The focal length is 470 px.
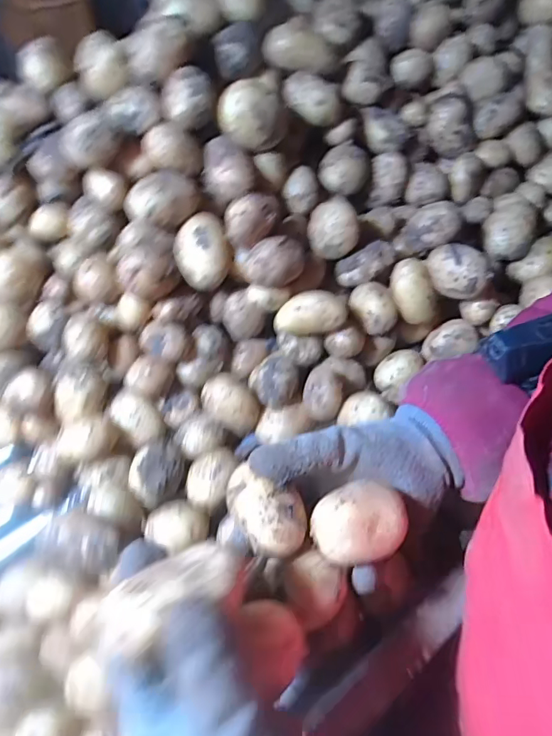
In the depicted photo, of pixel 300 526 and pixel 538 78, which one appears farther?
pixel 538 78

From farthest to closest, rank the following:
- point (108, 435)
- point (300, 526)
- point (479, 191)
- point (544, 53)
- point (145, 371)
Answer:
point (544, 53), point (479, 191), point (145, 371), point (108, 435), point (300, 526)

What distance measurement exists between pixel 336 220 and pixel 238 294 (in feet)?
0.387

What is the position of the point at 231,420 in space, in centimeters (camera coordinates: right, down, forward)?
(-4.2, 5.0, 44.8)

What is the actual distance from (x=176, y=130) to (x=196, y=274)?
12.9cm

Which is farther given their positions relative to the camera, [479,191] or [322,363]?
[479,191]

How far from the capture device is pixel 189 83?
424 mm

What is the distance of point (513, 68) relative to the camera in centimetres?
62.4

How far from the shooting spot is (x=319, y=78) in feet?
1.591

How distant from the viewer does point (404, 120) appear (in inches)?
21.51

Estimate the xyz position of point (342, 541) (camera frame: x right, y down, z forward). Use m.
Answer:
(0.038, 0.099, 0.269)

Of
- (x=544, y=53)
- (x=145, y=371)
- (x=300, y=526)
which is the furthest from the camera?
(x=544, y=53)

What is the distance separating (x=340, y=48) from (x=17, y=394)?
1.647ft

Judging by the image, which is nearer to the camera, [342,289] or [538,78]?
[342,289]

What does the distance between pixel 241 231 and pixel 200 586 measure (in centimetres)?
30.2

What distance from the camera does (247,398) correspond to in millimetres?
449

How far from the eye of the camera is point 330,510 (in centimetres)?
27.2

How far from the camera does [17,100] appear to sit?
43.7cm

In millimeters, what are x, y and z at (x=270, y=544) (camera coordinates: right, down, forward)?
(-3, 101, 270)

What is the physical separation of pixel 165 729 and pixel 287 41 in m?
0.556

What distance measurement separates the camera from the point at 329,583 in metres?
0.273

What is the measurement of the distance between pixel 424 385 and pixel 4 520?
0.400 m

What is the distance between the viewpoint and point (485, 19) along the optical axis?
0.625 m
